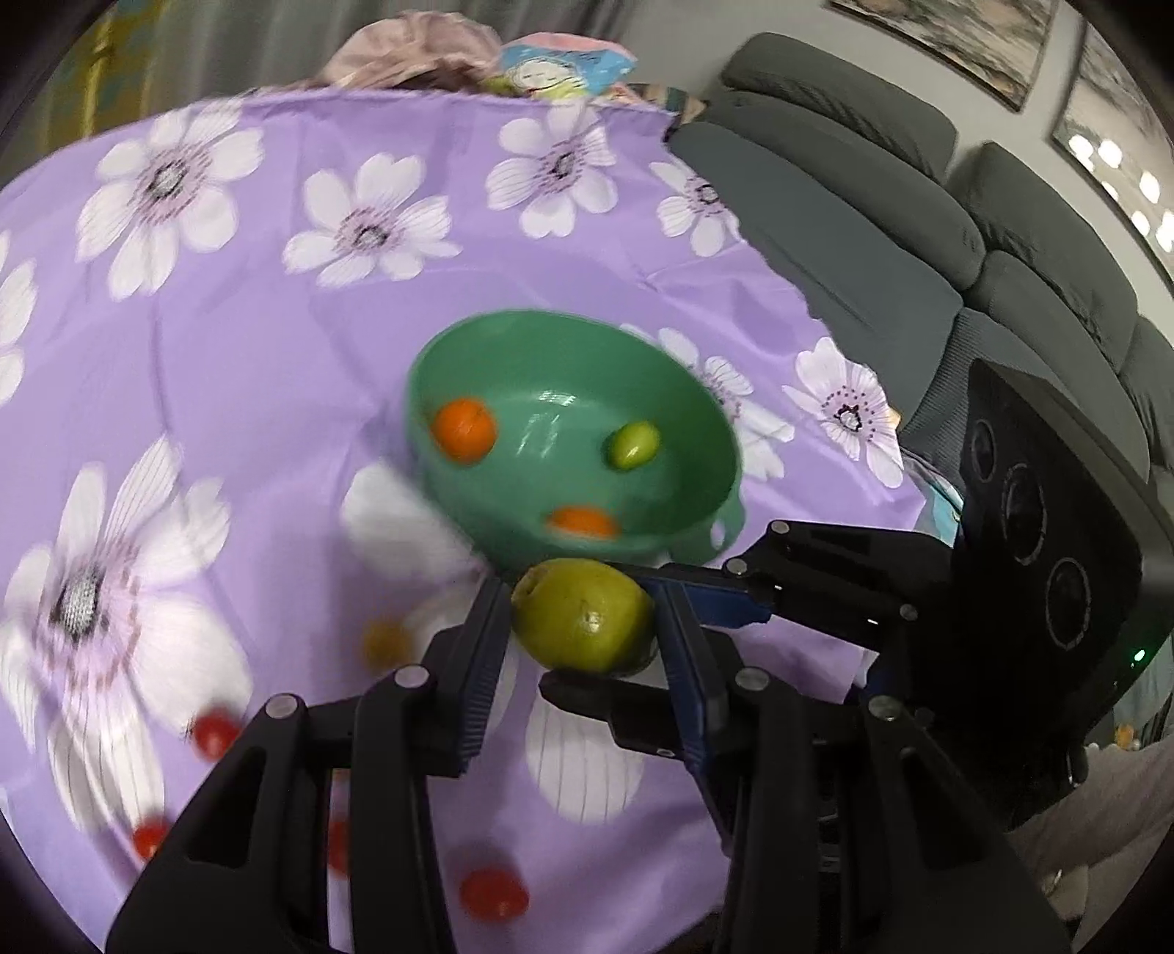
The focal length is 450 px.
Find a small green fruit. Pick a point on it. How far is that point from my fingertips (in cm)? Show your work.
Where the fingertips would meet: at (588, 598), depth ≈ 13.1 cm
Small green fruit: at (632, 444), depth ≈ 32.2 cm
Forward = object depth - fingertip depth = 32.2 - 13.1 = 19.1 cm
Right of the fingertips ≈ 3.1 cm
Down from the fingertips ≈ -6.1 cm
Total distance = √(forward² + right² + down²) = √(19.1² + 3.1² + (-6.1)²) = 20.3 cm
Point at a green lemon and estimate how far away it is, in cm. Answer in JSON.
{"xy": [585, 615], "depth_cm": 11.1}
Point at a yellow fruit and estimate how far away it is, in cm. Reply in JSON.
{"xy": [386, 643], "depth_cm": 18.6}
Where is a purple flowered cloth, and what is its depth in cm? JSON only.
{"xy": [243, 352], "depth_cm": 28.5}
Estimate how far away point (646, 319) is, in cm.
56.9
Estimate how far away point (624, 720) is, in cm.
10.2
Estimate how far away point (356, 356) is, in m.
0.315
